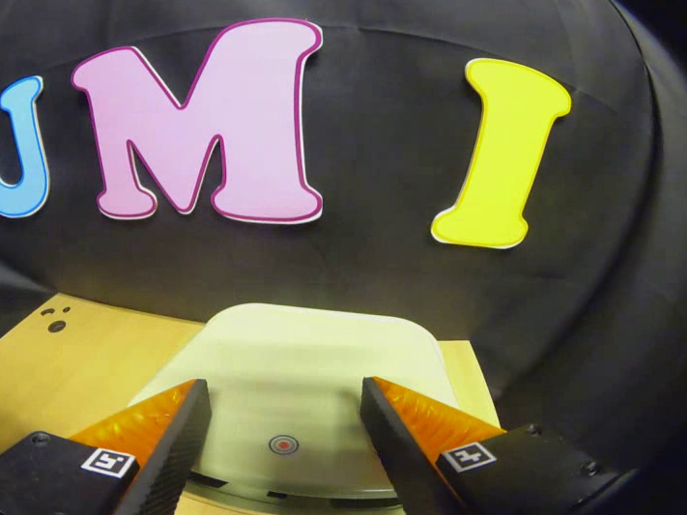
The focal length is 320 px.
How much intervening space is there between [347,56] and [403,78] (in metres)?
0.067

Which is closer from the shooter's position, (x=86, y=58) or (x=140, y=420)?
(x=140, y=420)

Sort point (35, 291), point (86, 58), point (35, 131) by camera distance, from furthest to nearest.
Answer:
point (35, 291)
point (35, 131)
point (86, 58)

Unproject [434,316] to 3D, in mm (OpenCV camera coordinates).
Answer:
(172, 122, 551)

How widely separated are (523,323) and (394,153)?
474mm

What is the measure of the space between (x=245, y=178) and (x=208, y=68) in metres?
0.167

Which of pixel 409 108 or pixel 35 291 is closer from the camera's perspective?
pixel 409 108

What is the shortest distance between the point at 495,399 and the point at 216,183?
86.2 centimetres

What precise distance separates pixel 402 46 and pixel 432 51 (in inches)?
1.39

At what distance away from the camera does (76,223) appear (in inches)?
15.65

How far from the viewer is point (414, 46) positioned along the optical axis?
0.864 ft

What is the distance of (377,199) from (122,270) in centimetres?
49.0

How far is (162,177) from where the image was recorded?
0.352 metres

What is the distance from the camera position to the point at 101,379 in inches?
16.17

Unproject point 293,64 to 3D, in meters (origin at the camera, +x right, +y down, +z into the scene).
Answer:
(-0.042, -0.239, 0.274)

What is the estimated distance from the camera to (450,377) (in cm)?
53.9

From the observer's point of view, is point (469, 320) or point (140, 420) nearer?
point (140, 420)

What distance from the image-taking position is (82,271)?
0.493 metres

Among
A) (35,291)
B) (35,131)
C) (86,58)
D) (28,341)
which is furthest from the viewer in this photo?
(35,291)

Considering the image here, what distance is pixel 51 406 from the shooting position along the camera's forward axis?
0.302m

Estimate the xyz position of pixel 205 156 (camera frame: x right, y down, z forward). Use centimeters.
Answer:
(-16.6, -14.4, 33.7)

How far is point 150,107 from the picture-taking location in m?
0.287

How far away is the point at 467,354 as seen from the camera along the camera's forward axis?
1.971 feet
